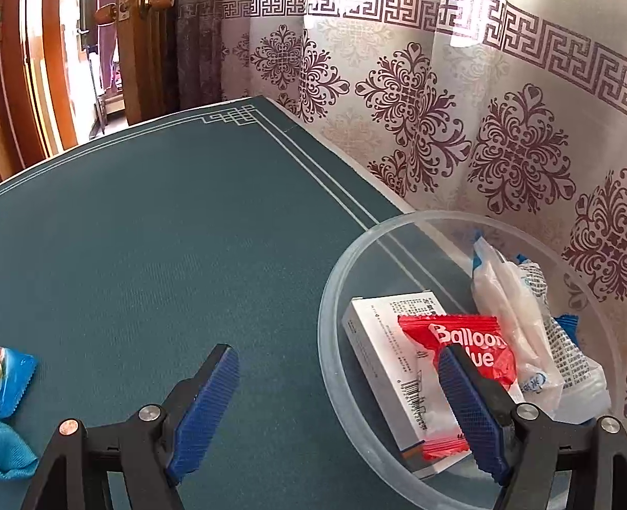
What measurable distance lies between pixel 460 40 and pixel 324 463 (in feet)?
0.95

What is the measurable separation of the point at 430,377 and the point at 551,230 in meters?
0.22

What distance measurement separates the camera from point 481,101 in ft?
0.68

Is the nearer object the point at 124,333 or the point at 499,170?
the point at 124,333

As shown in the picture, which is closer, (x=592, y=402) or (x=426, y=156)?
(x=592, y=402)

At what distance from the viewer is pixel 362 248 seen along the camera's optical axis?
20.1cm

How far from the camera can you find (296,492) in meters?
0.12

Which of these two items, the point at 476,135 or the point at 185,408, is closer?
the point at 185,408

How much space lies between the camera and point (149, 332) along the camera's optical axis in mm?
183

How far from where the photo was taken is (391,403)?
134mm

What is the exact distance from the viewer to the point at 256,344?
0.18m

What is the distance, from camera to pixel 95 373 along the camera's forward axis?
6.16 inches

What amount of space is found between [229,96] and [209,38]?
0.678 ft

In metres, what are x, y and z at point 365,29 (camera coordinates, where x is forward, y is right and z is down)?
(0.311, 0.056, -0.276)

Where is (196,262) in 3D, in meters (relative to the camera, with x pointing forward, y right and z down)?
(0.227, -0.088, 0.006)

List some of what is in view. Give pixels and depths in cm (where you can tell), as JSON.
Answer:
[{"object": "white plastic packet", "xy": [533, 338], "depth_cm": 13.7}, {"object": "patterned curtain", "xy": [544, 133], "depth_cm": 22.2}, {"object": "white box", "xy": [380, 338], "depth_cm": 15.3}, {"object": "clear plastic bowl", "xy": [339, 395]}]

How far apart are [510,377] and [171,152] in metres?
0.39

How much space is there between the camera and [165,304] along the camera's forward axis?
19.9 cm
